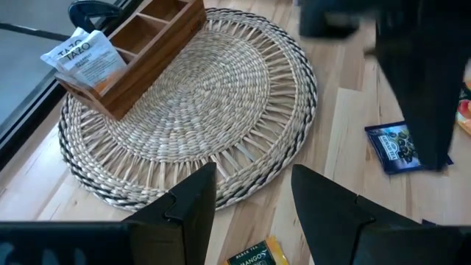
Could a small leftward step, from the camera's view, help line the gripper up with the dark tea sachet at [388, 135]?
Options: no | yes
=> no
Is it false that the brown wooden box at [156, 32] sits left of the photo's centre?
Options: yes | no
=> no
